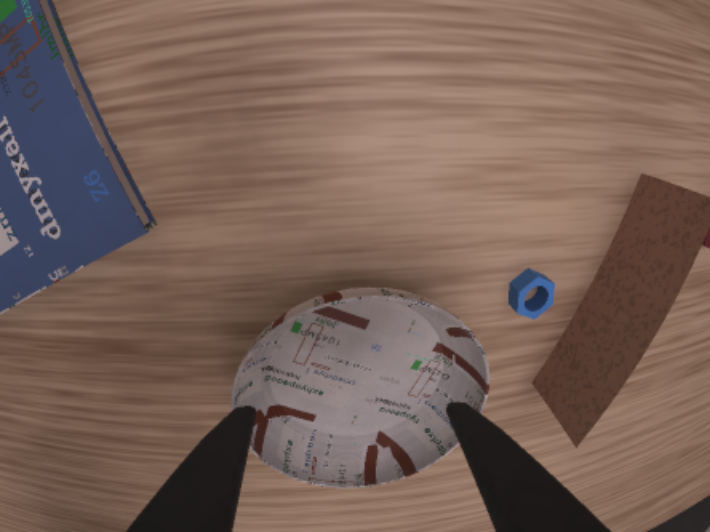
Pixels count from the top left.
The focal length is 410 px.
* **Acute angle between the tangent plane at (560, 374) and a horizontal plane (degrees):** 90
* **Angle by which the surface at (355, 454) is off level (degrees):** 55
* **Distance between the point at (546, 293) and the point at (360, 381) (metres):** 0.095
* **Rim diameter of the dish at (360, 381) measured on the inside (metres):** 0.107
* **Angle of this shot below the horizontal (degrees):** 66
